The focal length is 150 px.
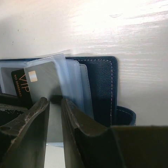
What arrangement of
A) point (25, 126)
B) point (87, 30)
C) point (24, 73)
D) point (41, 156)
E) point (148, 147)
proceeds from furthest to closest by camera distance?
point (24, 73), point (87, 30), point (41, 156), point (25, 126), point (148, 147)

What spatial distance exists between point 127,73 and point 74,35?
5.3cm

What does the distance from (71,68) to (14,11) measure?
0.091 meters

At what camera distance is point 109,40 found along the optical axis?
0.117 metres

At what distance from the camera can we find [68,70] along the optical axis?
0.133 meters

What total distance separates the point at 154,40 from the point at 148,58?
0.041 feet

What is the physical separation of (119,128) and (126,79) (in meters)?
0.089

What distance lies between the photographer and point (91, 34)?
0.122 meters

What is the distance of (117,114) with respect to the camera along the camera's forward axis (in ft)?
0.420

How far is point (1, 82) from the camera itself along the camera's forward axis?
181mm

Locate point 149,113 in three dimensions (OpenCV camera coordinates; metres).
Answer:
(0.047, 0.022, 0.120)

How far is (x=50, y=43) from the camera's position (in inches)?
5.54

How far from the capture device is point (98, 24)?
0.117m

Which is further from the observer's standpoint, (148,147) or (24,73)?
(24,73)

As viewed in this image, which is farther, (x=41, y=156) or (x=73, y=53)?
(x=73, y=53)

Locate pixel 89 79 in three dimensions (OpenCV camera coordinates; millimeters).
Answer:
(4, -4, 129)

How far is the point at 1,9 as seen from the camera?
15.6 centimetres
